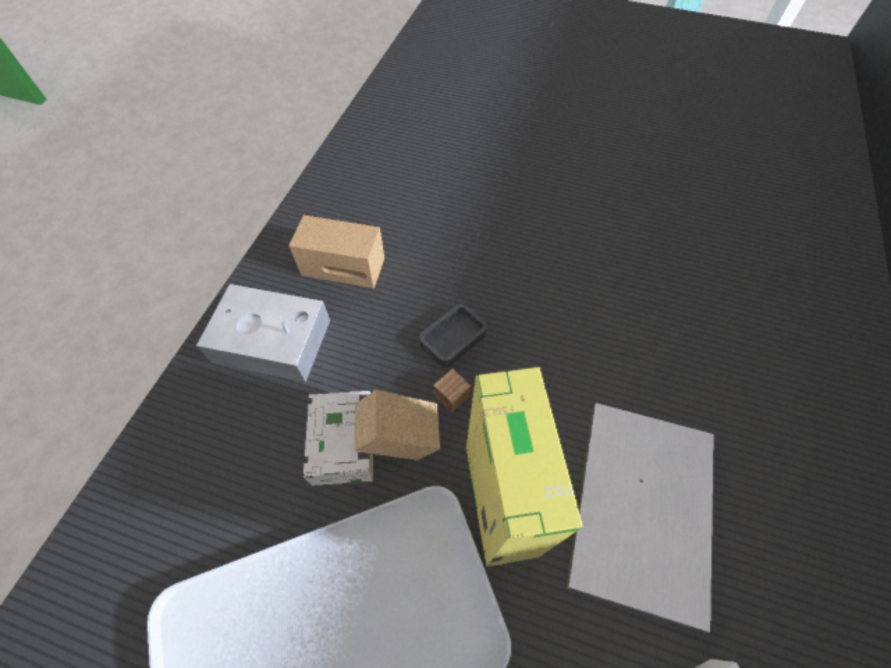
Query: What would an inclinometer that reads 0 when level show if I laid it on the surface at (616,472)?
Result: 0°
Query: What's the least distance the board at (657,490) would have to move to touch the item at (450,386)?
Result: 15.7 centimeters
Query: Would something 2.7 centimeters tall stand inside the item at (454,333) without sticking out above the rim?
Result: no
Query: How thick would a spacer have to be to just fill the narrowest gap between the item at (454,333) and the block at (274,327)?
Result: 13.5 centimeters
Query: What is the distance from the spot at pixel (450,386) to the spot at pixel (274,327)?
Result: 24.0 centimeters
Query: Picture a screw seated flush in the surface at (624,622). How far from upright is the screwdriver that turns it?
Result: 0°
